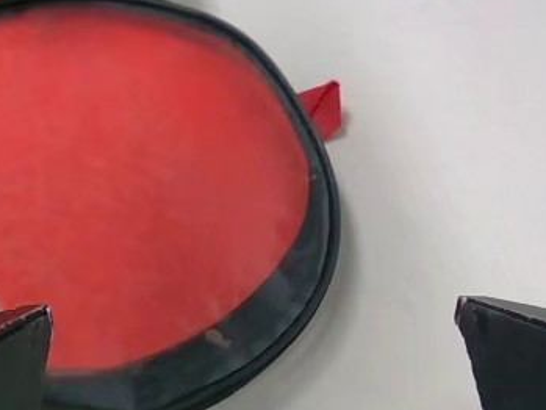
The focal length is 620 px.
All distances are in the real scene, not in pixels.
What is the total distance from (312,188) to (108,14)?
107mm

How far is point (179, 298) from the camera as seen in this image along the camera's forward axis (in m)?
0.206

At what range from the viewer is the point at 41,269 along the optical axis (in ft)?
0.642

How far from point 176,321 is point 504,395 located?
12.7cm

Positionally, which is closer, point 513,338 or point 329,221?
point 513,338

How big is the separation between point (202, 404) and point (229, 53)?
14.1 centimetres

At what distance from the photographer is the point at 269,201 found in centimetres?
23.2

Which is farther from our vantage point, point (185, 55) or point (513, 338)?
point (185, 55)

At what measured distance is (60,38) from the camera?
237 mm

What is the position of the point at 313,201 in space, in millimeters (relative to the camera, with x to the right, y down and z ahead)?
(15, -1, 239)

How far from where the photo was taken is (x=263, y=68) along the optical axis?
0.261 meters

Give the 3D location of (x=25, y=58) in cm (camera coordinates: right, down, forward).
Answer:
(-9.4, -5.6, 22.9)

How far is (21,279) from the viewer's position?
19.2cm

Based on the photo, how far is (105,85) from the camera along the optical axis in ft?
0.767

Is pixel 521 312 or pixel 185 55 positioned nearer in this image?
pixel 521 312

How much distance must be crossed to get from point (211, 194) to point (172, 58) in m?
0.061

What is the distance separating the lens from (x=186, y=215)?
8.62 inches

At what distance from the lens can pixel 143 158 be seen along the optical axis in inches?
8.81

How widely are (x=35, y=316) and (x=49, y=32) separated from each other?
177 millimetres

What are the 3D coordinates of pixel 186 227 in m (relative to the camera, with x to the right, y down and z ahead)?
(-0.030, 0.008, 0.217)

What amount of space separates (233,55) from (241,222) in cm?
7.6
